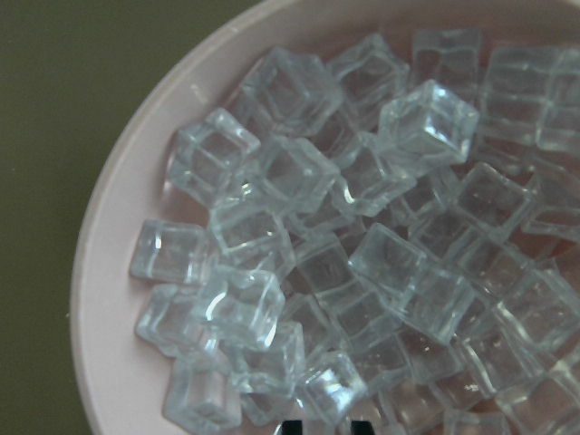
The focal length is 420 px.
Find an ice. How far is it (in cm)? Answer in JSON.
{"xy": [172, 253], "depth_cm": 14.1}
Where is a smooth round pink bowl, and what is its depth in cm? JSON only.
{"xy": [121, 373], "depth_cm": 13.2}
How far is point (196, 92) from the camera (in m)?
0.12
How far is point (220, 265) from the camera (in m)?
0.15
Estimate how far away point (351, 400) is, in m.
0.16
